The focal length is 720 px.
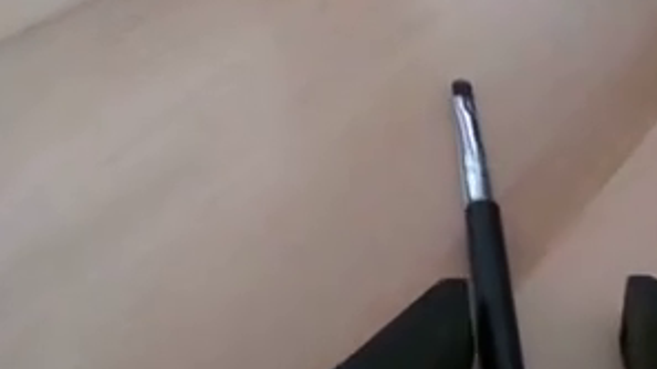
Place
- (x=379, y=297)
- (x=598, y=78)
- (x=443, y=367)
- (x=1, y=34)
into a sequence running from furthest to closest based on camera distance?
(x=1, y=34), (x=598, y=78), (x=379, y=297), (x=443, y=367)

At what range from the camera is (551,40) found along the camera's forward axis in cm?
14.7

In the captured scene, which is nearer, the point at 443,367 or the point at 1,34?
the point at 443,367

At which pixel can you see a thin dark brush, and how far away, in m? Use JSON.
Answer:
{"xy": [483, 266], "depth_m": 0.110}

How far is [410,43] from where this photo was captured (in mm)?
152

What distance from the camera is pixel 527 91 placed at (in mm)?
138

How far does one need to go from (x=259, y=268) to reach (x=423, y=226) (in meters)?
0.027

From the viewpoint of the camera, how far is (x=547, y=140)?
12.9cm

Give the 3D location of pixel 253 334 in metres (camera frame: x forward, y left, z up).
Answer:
(0.113, 0.011, -0.023)

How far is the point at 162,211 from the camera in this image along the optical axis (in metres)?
0.132

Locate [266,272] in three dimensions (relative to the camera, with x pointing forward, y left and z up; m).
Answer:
(0.120, 0.009, -0.014)

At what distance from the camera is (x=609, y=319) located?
10.4 cm

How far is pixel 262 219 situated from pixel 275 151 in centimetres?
1.6

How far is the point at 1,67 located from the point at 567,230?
121 mm

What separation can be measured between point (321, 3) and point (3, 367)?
0.096 m

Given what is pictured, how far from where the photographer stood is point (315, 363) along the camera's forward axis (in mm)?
109

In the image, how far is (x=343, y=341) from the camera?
0.361 feet

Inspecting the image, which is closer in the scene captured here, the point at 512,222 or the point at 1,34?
the point at 512,222
